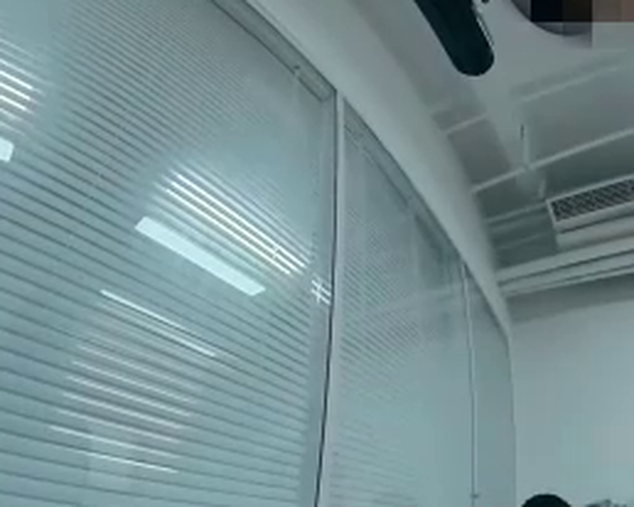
Seen from the camera, pixel x=8, y=178 lies at a depth of 40.0 cm.
When pixel x=500, y=173 and pixel x=60, y=316 are compared by distance to the camera, the closer is pixel x=60, y=316.
The camera is separated from pixel x=387, y=151 by 149.0 cm.
From the lens, pixel x=256, y=104 is about 95.6 cm away.
